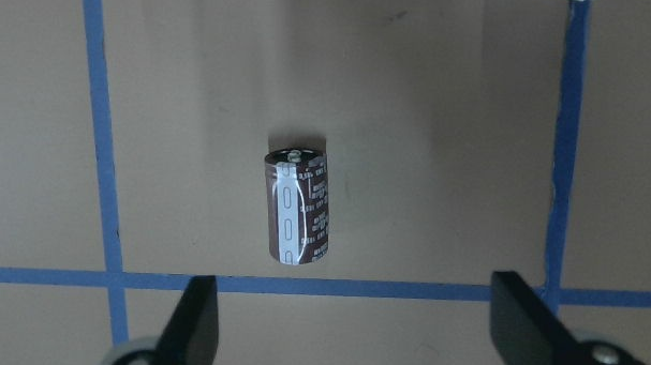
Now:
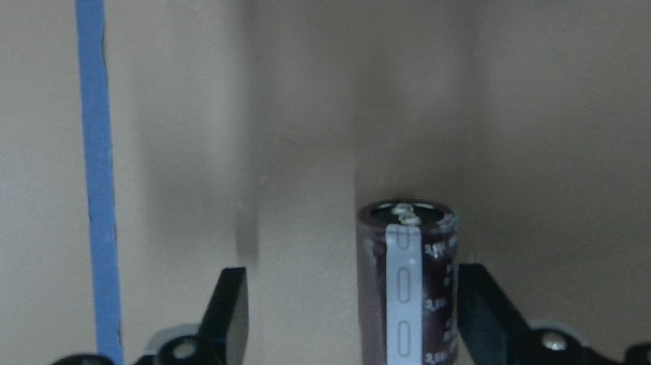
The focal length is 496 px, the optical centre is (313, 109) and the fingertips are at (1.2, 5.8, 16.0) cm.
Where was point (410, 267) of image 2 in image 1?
[290, 187]
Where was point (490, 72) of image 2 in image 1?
[353, 67]
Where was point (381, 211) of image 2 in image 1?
[281, 155]
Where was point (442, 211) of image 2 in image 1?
[317, 154]
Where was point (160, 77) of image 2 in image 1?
[140, 67]
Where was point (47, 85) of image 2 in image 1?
[67, 72]
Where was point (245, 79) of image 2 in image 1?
[195, 69]
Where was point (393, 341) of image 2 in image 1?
[282, 231]
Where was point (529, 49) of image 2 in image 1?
[377, 53]
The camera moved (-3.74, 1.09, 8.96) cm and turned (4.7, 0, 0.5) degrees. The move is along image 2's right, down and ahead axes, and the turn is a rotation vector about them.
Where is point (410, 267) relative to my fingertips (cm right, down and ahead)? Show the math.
In image 1: (290, 187)
Lens distortion: small
Corrected for the turn = (290, 187) rotated by (-4.7, 0, -0.5) degrees = (290, 230)
Parallax in x = 290 − 410 = -120 px
Pixels from centre = 290 − 313 = -23 px
Depth = (focal length × move right − pixels from centre × move ahead) ÷ parallax = (496 × (-3.74) − (-23) × 8.96) ÷ (-120) = (-1855.04 − (-206.08)) ÷ (-120) = -1648.96 ÷ (-120) = 13.7 cm
Right of the camera = (x − centre x) × depth ÷ focal length = (410 − 313) × 13.7 ÷ 496 = 2.7 cm
Down from the camera = (y − centre y) × depth ÷ focal length = (267 − 109) × 13.7 ÷ 496 = 4.4 cm
From the fingertips = (right, down, depth) − fingertips = (2.7, 4.4, 13.7) − (1.2, 5.8, 16.0) = (1.5, -1.4, -2.3) cm
Would closing now pinch that exact spot? maybe
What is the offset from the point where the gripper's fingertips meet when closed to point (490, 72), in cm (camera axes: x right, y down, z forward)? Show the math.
In image 1: (353, 67)
Lens distortion: small
Corrected for the turn = (353, 67) rotated by (-4.7, 0, -0.5) degrees = (353, 107)
Parallax in x = 353 − 490 = -137 px
Pixels from centre = 353 − 313 = 40 px
Depth = (focal length × move right − pixels from centre × move ahead) ÷ parallax = (496 × (-3.74) − 40 × 8.96) ÷ (-137) = (-1855.04 − 358.4) ÷ (-137) = -2213.44 ÷ (-137) = 16.2 cm
Right of the camera = (x − centre x) × depth ÷ focal length = (490 − 313) × 16.2 ÷ 496 = 5.8 cm
Down from the camera = (y − centre y) × depth ÷ focal length = (72 − 109) × 16.2 ÷ 496 = -1.2 cm
From the fingertips = (right, down, depth) − fingertips = (5.8, -1.2, 16.2) − (1.2, 5.8, 16.0) = (4.6, -7.0, 0.2) cm
Would closing now pinch that exact spot? no
